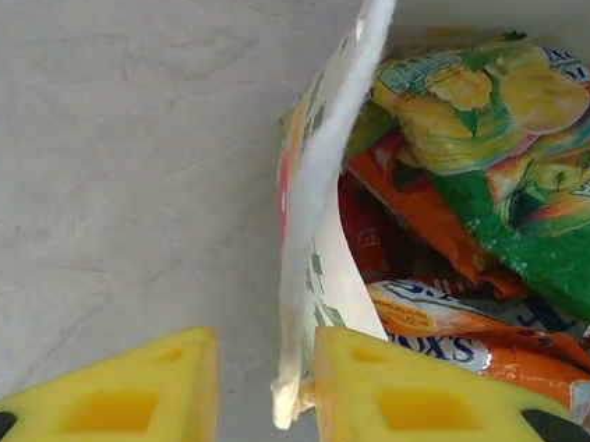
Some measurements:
Query: Suppose a tracker confused the two and placed the orange packet at (387, 168) at the green packet at (579, 183)'s location. In the image, is its error toward the right or left?
A. left
B. right
Result: B. right
Query: Measured horizontally, which is nearer the left border of the photo: the green packet at (579, 183) or the orange packet at (387, 168)?
A. the orange packet
B. the green packet
Result: A. the orange packet
